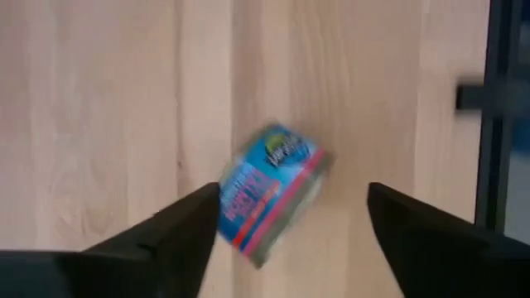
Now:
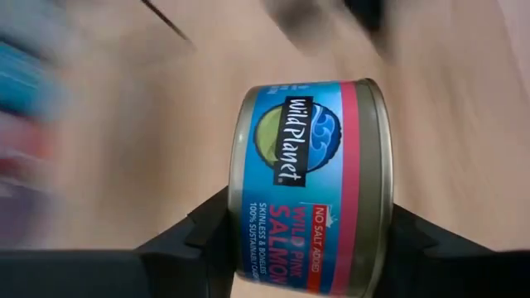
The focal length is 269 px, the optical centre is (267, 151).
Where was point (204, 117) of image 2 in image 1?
out of view
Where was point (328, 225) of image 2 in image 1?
moved
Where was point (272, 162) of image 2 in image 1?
moved
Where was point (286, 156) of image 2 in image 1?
moved
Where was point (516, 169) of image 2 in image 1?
[379, 62]
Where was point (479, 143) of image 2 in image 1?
[348, 23]
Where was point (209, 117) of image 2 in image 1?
out of view
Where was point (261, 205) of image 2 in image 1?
moved
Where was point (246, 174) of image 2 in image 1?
moved
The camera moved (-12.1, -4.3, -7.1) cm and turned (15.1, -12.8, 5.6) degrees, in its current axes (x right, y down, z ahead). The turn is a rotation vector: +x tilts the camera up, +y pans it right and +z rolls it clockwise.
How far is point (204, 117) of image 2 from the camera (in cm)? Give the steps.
Same point in image 1: out of view, so can't triangulate
Estimated depth ≈ 40.7 cm
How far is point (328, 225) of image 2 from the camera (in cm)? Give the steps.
Same point in image 1: it moved, so can't triangulate
Estimated depth ≈ 7.2 cm
